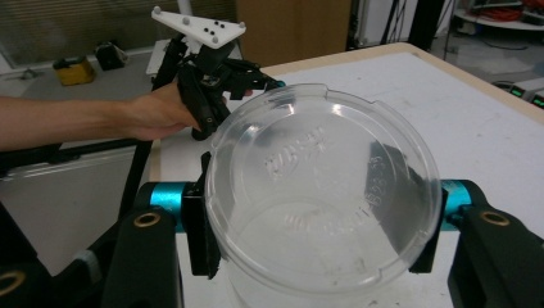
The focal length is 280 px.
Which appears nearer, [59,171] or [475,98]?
[475,98]

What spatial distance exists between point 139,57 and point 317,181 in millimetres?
3024

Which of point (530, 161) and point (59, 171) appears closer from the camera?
point (530, 161)

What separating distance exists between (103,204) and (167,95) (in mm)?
1162

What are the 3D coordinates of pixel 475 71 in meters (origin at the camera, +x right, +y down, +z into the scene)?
(1.365, -0.553, 1.854)

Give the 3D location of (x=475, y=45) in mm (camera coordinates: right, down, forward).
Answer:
(1580, -839, 2146)

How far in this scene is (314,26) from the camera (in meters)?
1.817

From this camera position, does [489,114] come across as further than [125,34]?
No

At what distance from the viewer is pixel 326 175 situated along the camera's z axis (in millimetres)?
84

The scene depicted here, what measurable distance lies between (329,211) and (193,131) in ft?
1.128

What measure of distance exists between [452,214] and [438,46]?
2.574m

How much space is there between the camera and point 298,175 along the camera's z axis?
0.275 ft

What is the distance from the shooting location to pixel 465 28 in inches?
90.69

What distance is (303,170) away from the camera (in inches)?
3.32

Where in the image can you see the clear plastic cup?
(325, 193)

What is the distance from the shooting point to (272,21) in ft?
5.719

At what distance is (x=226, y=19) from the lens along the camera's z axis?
7.395 ft

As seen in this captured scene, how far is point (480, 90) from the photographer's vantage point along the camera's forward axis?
1.578ft
